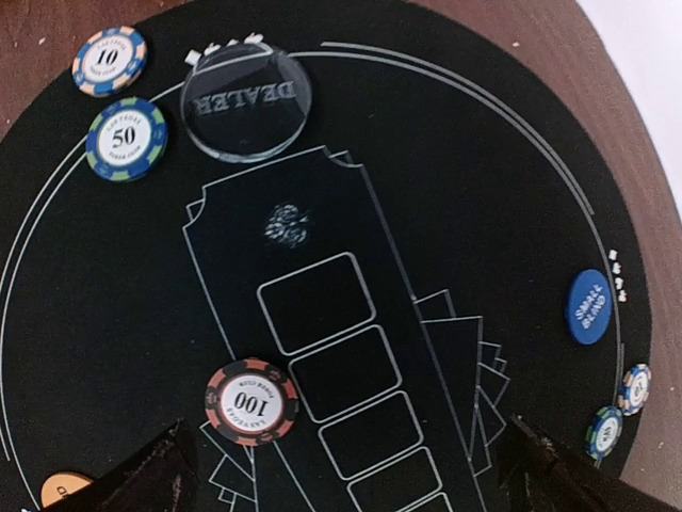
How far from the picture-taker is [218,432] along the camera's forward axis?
142 mm

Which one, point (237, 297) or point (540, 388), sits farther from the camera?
point (540, 388)

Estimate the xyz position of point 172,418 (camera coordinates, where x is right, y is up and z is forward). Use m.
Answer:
(-0.078, -0.074, 0.137)

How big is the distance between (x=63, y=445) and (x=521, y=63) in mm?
349

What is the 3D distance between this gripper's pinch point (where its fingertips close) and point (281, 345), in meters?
0.07

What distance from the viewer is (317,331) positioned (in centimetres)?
15.6

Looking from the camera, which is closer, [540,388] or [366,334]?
[366,334]

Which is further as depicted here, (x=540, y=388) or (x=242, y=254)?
(x=540, y=388)

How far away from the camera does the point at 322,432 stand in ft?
0.50

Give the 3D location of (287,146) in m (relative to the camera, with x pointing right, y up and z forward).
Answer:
(-0.027, 0.048, 0.159)

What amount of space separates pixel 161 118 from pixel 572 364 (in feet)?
0.88

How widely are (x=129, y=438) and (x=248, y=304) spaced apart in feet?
0.29

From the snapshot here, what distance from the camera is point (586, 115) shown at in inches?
8.61

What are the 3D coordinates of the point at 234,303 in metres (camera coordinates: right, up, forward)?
(-0.047, -0.021, 0.149)

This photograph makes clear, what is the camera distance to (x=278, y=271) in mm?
155

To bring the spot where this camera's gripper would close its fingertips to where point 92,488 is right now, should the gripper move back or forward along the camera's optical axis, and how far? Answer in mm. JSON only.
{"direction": "back", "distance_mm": 40}

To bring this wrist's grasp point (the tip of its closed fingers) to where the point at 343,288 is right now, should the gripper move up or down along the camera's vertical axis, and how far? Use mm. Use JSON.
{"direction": "up", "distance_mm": 39}

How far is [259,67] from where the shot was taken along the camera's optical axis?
0.15m

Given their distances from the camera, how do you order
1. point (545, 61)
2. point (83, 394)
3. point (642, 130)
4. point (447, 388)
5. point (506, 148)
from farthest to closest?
point (642, 130) > point (545, 61) > point (506, 148) > point (447, 388) > point (83, 394)

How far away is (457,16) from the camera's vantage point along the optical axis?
0.642 ft

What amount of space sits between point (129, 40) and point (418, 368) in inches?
8.61

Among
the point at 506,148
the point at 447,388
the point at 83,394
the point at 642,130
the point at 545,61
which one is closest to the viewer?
the point at 83,394

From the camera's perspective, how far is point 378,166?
0.557ft

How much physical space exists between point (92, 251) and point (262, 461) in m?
0.12

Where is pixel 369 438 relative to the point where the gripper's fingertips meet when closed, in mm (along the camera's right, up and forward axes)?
(9, -34, 66)

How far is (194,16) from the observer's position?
0.15 m

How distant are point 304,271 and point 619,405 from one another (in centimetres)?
25.4
